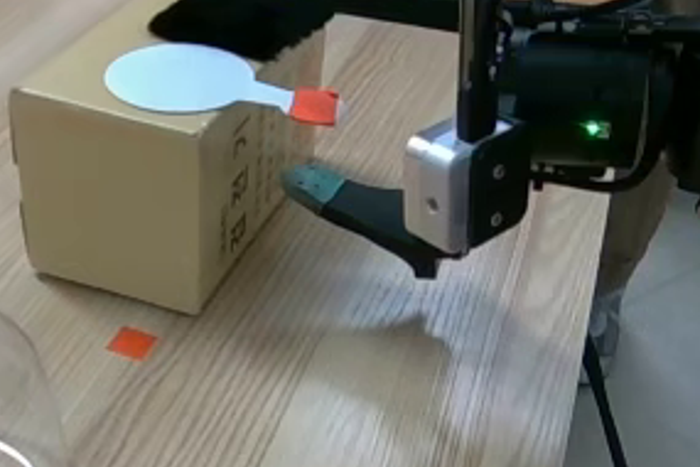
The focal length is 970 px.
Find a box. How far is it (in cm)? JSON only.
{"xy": [143, 205], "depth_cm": 45.0}
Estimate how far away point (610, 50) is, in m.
0.330
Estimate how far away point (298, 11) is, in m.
0.507
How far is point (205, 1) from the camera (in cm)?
50.5
